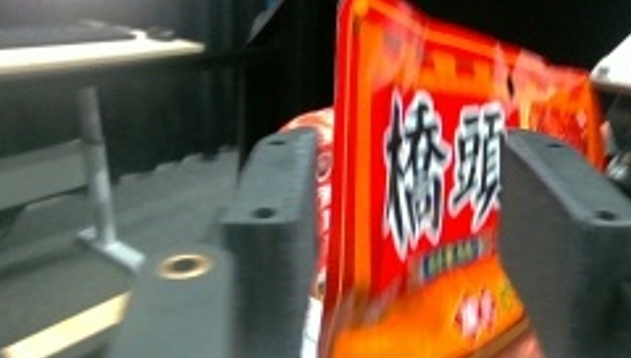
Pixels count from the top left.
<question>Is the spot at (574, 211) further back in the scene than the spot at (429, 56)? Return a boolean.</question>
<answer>False</answer>
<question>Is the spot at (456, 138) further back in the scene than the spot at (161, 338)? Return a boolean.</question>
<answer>True</answer>
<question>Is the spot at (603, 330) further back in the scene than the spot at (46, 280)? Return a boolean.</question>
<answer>False</answer>
